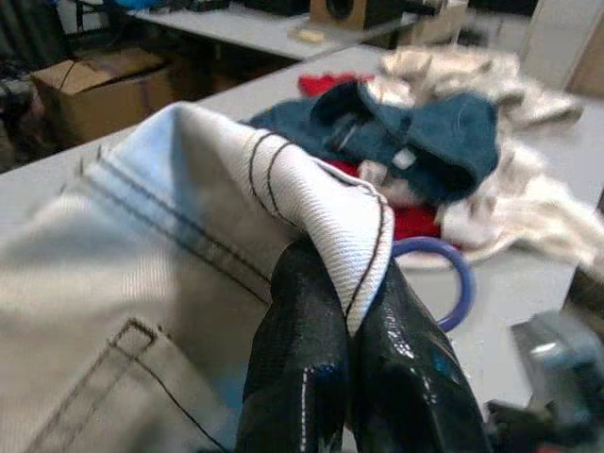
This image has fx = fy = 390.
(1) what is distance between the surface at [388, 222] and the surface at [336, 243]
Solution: 1.0 cm
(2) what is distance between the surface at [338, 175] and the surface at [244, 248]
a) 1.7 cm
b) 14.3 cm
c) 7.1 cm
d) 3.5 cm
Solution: d)
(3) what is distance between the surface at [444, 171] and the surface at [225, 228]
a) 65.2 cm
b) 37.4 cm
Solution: b)
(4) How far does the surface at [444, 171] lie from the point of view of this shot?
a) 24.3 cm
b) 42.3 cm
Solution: b)
